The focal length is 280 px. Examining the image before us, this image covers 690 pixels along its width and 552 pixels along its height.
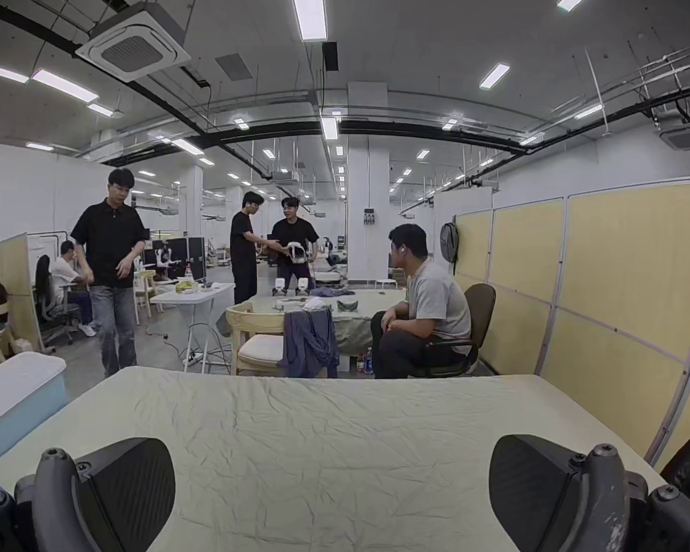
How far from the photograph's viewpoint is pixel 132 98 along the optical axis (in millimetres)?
4846

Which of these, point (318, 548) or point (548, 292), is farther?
point (548, 292)

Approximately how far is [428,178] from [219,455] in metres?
8.97

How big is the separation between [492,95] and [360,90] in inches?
139.90

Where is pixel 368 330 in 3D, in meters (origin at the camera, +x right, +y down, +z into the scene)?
(0.178, 0.406, 2.073)

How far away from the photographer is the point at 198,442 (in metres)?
0.65

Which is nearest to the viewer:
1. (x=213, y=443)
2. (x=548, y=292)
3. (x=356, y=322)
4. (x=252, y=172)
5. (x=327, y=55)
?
(x=213, y=443)

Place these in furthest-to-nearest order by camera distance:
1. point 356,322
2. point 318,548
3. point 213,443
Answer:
point 356,322, point 213,443, point 318,548

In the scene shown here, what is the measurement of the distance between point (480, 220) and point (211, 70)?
21.696 ft

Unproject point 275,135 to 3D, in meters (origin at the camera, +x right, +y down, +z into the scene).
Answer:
(-1.560, -3.270, 5.909)

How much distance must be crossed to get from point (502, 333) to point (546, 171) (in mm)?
6401

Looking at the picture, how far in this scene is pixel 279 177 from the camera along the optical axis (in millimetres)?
8138

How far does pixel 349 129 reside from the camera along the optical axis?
18.971ft

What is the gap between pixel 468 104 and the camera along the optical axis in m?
6.51

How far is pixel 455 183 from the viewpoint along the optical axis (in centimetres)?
855.7

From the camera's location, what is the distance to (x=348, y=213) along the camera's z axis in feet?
22.02

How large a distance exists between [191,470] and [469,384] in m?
1.04

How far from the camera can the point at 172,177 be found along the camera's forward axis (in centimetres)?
697.3

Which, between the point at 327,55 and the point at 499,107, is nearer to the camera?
the point at 327,55

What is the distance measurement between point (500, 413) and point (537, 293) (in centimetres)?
115.3

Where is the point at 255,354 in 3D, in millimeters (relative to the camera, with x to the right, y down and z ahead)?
(-492, 425, 1451)

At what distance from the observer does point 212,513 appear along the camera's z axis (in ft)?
1.37

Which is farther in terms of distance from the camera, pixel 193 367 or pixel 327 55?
pixel 327 55
